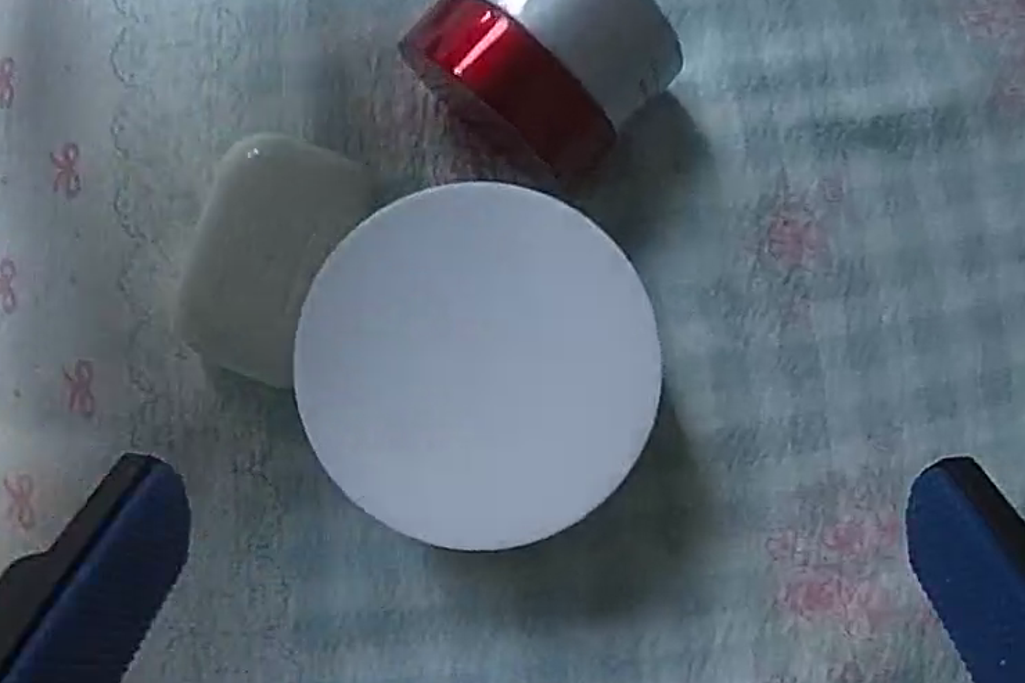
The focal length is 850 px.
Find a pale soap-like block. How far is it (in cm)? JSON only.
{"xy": [250, 254], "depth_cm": 19.1}
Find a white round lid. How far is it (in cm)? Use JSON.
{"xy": [475, 365], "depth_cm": 15.2}
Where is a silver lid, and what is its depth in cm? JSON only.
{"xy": [579, 3], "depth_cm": 17.2}
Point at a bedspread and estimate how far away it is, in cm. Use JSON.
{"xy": [957, 248], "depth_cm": 20.3}
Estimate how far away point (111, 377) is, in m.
0.20
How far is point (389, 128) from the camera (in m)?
0.21
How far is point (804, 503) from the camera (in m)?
0.19
